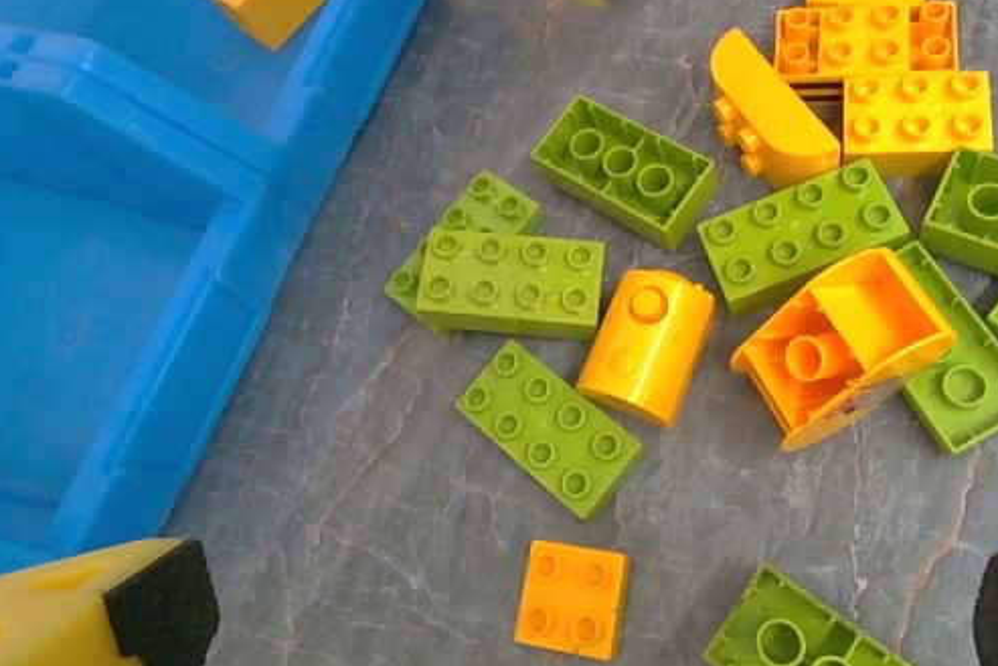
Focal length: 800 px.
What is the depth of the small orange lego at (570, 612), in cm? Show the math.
True size ≈ 3.2 cm
Edge pixels: (563, 652), (582, 546)
Apparent size = sqrt((582 - 563)^2 + (652 - 546)^2) = 108 px
Distance = focal length * true size / apparent size = 800 * 3.2 / 108 = 23.7 cm
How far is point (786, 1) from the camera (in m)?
0.328
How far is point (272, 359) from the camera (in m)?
0.325
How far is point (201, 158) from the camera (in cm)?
27.6
